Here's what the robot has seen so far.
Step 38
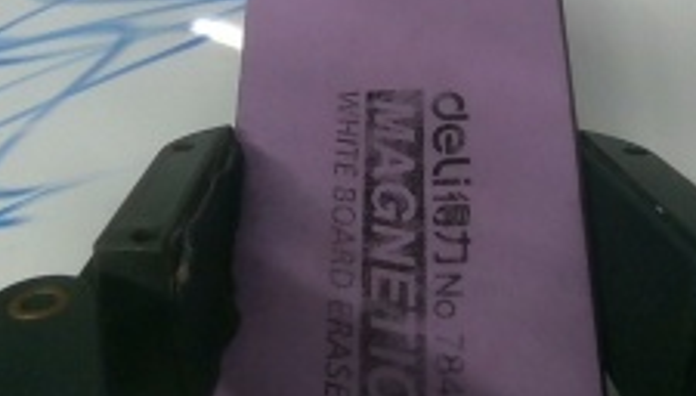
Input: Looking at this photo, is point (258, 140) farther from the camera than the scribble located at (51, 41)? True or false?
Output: false
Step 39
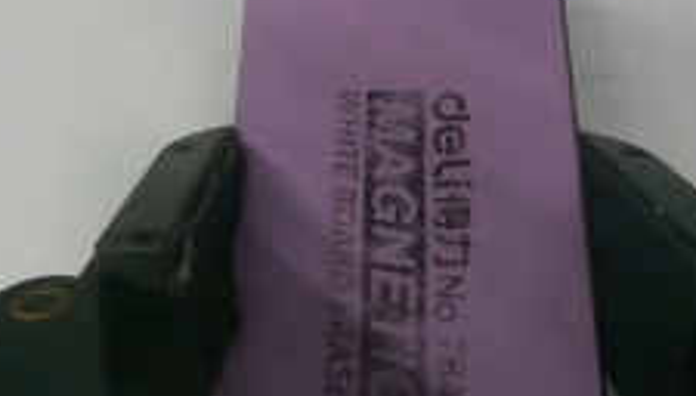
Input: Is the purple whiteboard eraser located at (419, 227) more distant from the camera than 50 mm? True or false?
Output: true
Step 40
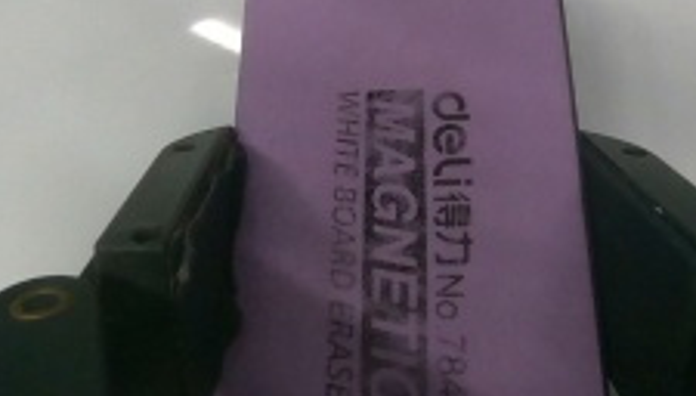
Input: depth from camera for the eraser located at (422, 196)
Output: 83 mm
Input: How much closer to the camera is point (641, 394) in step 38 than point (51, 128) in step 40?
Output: 61 mm
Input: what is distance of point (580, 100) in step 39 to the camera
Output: 126 mm
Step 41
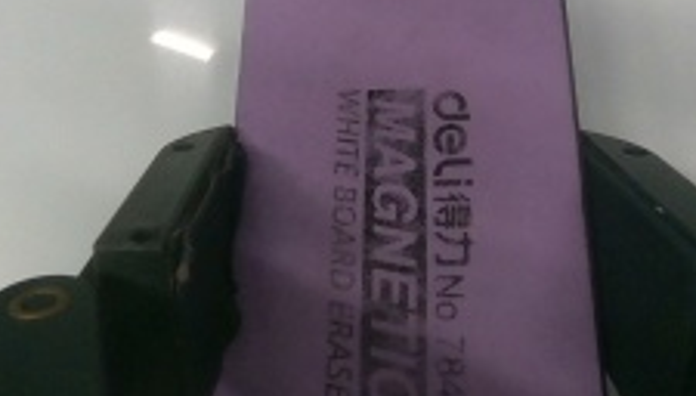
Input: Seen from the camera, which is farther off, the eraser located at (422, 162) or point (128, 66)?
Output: point (128, 66)
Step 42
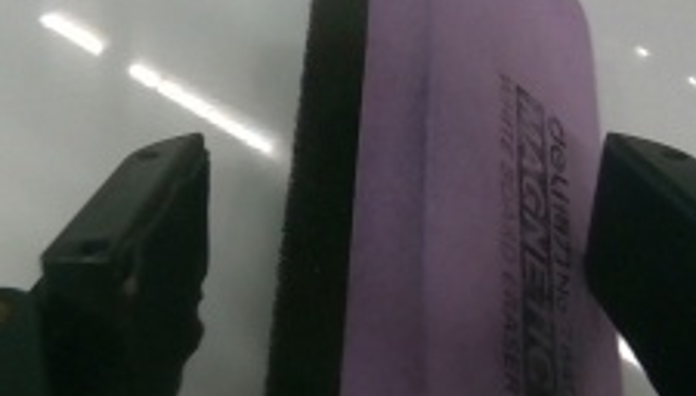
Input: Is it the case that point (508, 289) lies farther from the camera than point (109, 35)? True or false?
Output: false
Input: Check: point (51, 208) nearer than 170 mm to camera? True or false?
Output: true
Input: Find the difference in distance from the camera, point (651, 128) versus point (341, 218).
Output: 70 mm
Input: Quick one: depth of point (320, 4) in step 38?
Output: 95 mm
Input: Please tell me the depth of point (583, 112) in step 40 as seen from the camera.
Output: 126 mm
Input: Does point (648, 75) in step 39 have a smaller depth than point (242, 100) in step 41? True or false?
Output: false
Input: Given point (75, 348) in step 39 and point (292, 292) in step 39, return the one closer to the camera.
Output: point (75, 348) in step 39
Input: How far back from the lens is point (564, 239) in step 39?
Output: 81 mm
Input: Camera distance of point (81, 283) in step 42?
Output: 66 mm
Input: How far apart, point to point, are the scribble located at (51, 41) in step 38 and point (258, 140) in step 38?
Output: 85 mm
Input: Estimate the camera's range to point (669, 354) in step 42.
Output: 79 mm
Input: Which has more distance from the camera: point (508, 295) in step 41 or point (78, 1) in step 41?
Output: point (78, 1) in step 41
